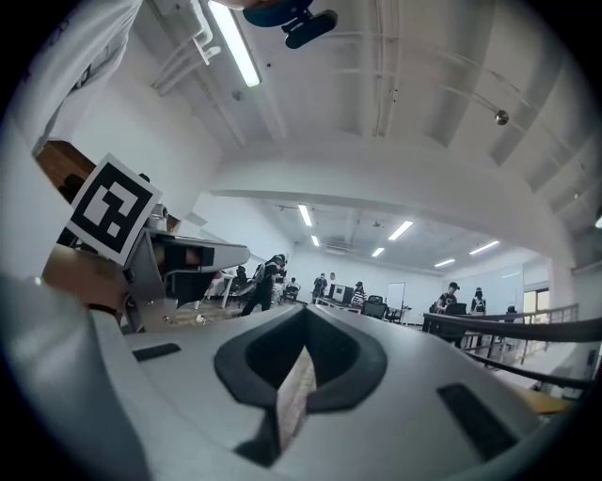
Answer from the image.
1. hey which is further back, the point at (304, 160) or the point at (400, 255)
point at (400, 255)
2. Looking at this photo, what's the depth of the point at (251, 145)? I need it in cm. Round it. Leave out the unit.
243
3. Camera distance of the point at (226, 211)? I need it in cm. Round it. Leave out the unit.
312
